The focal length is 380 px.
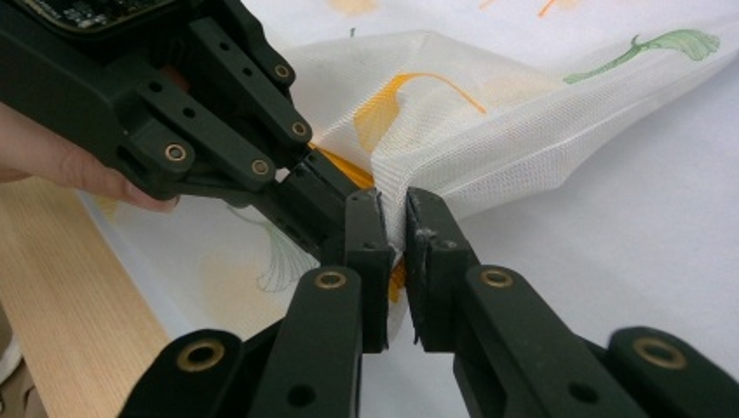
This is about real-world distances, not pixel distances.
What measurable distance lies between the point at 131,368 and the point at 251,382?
0.554 feet

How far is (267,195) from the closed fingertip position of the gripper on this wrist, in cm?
4.1

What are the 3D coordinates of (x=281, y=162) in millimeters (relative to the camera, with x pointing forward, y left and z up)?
(125, 29, 15)

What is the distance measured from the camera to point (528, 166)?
0.482 feet

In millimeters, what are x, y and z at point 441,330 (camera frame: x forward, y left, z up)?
(81, -16, -26)

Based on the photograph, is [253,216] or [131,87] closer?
[131,87]

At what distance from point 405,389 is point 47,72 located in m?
0.146

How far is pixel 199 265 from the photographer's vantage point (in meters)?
0.185

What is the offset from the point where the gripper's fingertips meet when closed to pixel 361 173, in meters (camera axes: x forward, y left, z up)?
(0.049, 0.012, 0.022)

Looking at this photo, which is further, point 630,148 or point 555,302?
point 630,148

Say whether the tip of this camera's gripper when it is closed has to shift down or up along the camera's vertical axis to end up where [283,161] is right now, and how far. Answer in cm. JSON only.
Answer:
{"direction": "up", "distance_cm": 2.2}

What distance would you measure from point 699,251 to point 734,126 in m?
0.063

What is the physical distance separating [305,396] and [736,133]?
207mm

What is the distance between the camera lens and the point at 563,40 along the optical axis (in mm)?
199

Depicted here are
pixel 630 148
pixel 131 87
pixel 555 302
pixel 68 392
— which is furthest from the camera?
pixel 68 392

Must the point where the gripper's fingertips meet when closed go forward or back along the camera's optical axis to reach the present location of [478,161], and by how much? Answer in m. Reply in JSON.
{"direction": "forward", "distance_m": 0.021}

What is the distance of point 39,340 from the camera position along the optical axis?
8.05 inches

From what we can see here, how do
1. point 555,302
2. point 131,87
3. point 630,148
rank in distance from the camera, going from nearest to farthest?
point 131,87, point 555,302, point 630,148

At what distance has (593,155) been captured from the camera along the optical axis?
16.9 cm

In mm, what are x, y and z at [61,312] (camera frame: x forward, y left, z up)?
(208, 170, -58)

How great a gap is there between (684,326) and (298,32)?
0.246 m

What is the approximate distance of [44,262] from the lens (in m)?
0.224

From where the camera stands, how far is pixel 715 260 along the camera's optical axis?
142 mm

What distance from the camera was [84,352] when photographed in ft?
0.645

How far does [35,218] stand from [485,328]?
294mm

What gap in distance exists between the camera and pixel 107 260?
0.217 meters

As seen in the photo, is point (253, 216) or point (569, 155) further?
point (253, 216)
